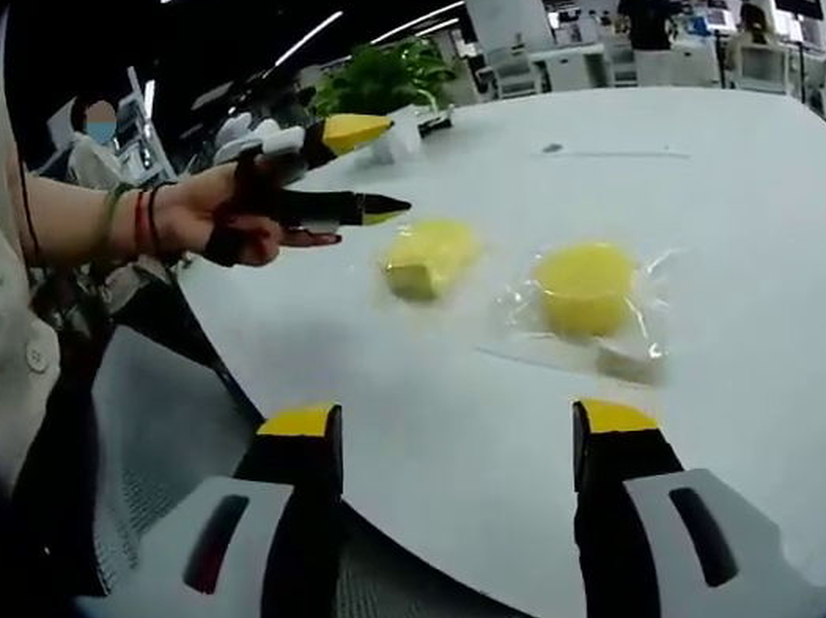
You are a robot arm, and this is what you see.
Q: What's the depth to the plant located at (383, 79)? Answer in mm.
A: ~714 millimetres
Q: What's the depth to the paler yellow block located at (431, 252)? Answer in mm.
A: ~336 millimetres
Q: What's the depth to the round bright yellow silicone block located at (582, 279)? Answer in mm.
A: ~238 millimetres
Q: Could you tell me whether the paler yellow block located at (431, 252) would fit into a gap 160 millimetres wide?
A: yep
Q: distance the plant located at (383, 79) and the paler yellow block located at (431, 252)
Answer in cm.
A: ~59.8 centimetres
